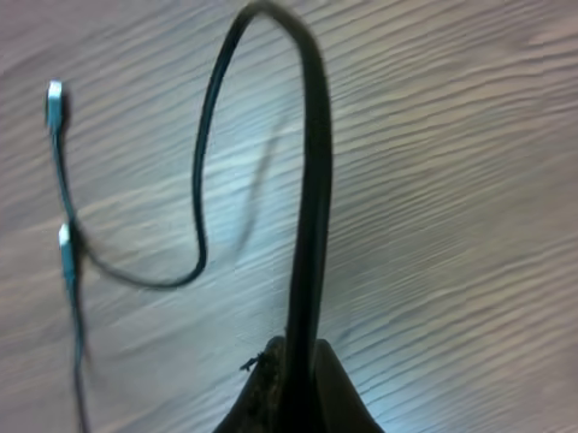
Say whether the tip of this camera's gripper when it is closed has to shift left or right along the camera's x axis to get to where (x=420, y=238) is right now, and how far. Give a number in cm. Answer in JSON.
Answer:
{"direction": "right", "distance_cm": 10.1}

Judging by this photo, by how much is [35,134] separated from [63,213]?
62 mm

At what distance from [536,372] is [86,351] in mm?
364

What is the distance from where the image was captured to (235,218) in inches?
11.97

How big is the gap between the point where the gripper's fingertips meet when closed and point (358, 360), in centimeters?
23.7

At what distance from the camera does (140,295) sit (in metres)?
0.307

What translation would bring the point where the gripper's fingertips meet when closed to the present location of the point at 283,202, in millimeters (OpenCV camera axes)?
(-8, -45, 209)

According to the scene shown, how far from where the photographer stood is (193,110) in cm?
30.0

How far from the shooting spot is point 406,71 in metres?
0.299

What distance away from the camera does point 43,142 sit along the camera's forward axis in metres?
0.300

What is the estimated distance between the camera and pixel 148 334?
30.8cm

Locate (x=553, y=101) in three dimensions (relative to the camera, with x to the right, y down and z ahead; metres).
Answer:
(0.213, -0.093, 0.301)

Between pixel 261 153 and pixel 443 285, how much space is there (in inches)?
7.05

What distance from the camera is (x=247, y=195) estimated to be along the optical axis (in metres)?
0.303

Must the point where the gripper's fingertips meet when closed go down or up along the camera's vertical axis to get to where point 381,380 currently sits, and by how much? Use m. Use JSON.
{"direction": "down", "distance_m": 0.099}

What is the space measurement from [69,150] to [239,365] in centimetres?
20.9

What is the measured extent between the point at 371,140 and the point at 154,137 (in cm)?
16.6

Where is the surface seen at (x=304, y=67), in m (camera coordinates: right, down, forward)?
(0.012, -0.113, 0.297)

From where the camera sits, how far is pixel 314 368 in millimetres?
75

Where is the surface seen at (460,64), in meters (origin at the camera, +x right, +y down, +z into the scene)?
(0.135, -0.120, 0.299)

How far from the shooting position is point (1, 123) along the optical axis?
0.980ft

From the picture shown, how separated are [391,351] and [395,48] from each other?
9.46 inches
